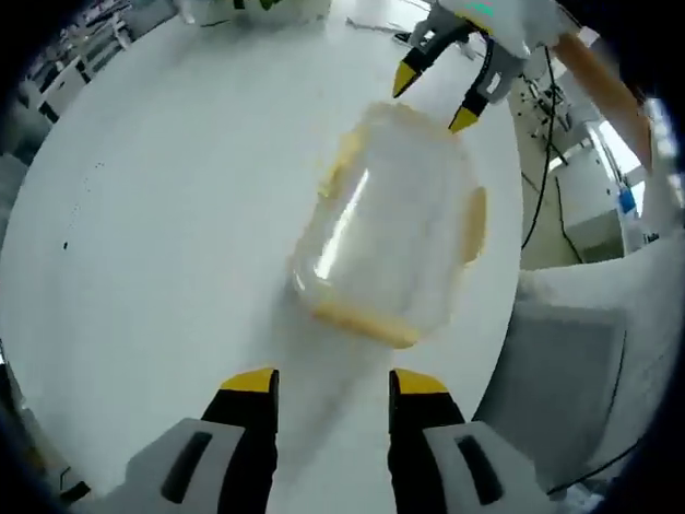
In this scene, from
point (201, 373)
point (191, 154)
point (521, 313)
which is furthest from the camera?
point (521, 313)

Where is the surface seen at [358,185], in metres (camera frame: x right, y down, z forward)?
(0.017, -0.072, 0.225)

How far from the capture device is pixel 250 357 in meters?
0.174

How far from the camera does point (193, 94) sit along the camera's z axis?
0.219m

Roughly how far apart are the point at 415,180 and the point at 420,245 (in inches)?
2.95

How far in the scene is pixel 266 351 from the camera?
7.00 inches

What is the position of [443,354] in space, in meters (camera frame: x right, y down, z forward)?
(0.103, 0.099, 0.206)

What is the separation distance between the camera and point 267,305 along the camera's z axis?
0.612 ft

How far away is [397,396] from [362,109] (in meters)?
0.298

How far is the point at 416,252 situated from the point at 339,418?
0.580ft

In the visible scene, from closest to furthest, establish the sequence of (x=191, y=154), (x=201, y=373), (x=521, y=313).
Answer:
(x=201, y=373) → (x=191, y=154) → (x=521, y=313)

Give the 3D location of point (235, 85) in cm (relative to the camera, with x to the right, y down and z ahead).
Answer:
(-14.7, -24.1, 23.1)

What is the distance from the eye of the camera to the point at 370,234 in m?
0.217

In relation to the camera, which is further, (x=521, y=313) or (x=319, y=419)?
(x=521, y=313)

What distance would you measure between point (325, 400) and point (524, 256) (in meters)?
1.506

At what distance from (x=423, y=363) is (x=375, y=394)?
5.6cm

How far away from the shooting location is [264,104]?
9.04 inches

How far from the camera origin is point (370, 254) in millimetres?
213

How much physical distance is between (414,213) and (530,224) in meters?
1.571

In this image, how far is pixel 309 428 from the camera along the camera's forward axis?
0.551 ft

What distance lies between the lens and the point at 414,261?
0.720 feet

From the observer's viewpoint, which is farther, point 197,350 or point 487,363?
point 487,363
